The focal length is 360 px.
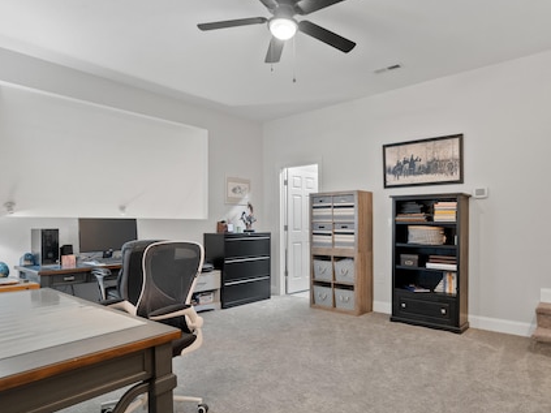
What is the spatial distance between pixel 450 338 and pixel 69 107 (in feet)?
15.6

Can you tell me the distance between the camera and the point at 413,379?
2.57 m

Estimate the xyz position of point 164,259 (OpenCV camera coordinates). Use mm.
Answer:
(-688, 344, 2355)

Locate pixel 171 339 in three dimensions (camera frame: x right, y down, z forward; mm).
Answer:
(-400, 523, 1439)

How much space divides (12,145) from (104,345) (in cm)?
344

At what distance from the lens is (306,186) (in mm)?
6259

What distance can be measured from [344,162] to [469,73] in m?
1.89

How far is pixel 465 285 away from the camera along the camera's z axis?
3.79m

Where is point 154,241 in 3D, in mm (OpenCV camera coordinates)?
(-771, 234, 2421)

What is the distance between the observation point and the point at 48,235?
393 centimetres

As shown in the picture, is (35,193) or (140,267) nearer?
(140,267)

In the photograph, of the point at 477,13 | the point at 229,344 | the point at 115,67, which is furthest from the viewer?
the point at 115,67

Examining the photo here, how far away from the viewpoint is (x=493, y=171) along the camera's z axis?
372cm

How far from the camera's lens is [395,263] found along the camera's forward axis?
413 cm

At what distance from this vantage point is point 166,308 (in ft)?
7.38

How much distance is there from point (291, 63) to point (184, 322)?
2818mm

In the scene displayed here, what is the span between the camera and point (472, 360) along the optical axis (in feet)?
9.44

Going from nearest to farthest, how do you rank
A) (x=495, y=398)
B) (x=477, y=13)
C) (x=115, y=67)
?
(x=495, y=398)
(x=477, y=13)
(x=115, y=67)

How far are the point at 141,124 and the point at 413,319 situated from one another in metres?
4.12

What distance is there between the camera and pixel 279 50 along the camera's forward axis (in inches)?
116

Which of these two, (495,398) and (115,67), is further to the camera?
(115,67)

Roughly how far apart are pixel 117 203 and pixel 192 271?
2.55 meters

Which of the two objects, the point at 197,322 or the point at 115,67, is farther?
the point at 115,67
